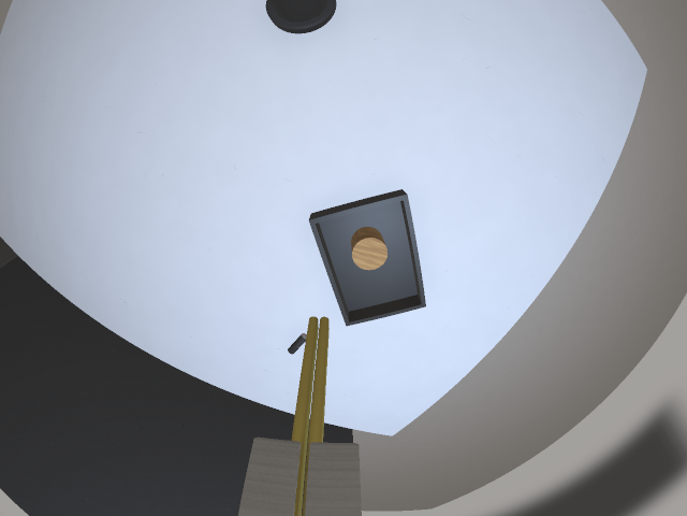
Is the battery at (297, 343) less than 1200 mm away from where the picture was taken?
Yes
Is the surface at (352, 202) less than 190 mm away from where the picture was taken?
No
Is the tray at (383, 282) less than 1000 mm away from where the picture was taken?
Yes
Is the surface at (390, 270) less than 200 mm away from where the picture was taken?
No
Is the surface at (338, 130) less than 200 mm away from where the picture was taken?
No
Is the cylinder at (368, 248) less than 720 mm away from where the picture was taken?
Yes
